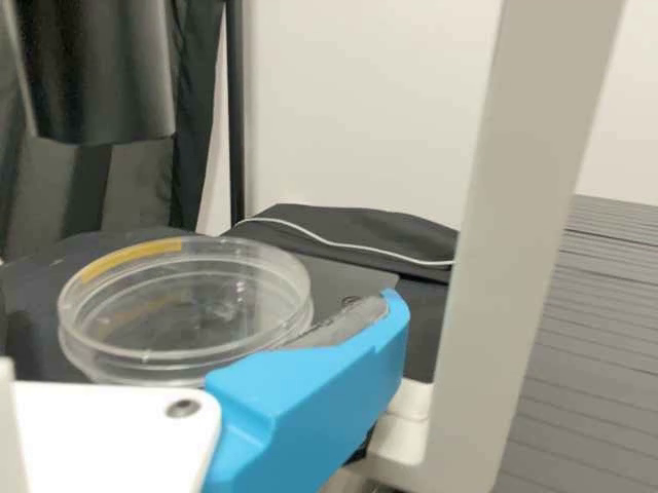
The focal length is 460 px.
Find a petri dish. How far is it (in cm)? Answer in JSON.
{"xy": [190, 309], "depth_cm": 19.1}
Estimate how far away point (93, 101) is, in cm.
13.8
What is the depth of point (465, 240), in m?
0.112
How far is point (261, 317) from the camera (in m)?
0.181
